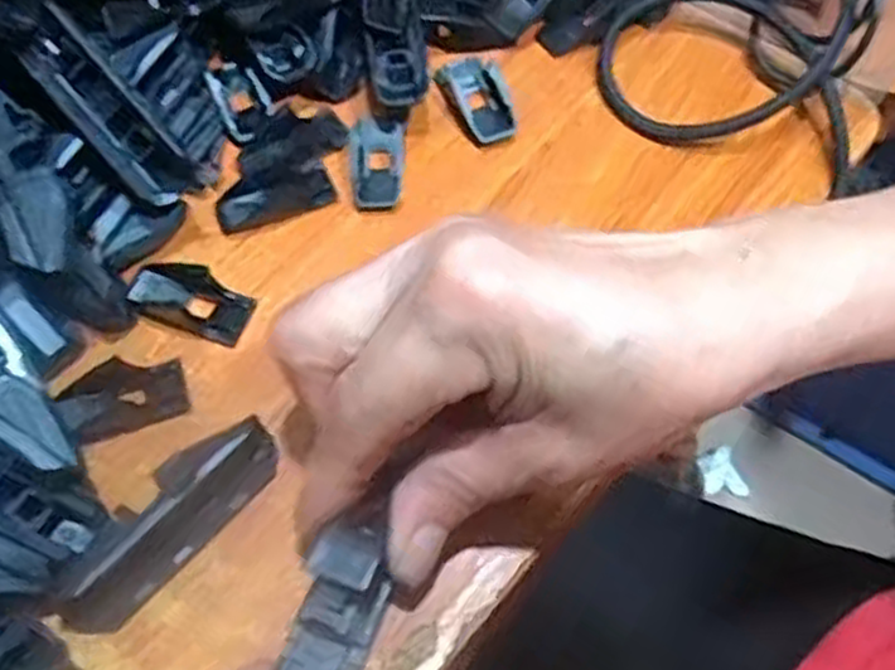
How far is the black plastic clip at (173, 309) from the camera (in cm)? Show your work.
Edge pixels: (136, 273), (250, 320)
Real size ≈ 4.1 cm
Size in pixels = √((250 − 136)² + (320 − 273)²) = 123 px
Focal length ≈ 930 px
Distance from the camera = focal length × real size ÷ size in pixels = 930 × 4.1 ÷ 123 = 31.0 cm
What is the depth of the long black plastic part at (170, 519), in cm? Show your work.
Edge pixels: (64, 623), (265, 427)
Real size ≈ 8.1 cm
Size in pixels = √((265 − 64)² + (623 − 427)²) = 281 px
Distance from the camera = focal length × real size ÷ size in pixels = 930 × 8.1 ÷ 281 = 26.8 cm
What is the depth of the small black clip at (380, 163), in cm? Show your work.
Edge pixels: (373, 115), (373, 211)
Real size ≈ 3.5 cm
Size in pixels = 211 − 115 = 96 px
Distance from the camera = focal length × real size ÷ size in pixels = 930 × 3.5 ÷ 96 = 33.9 cm
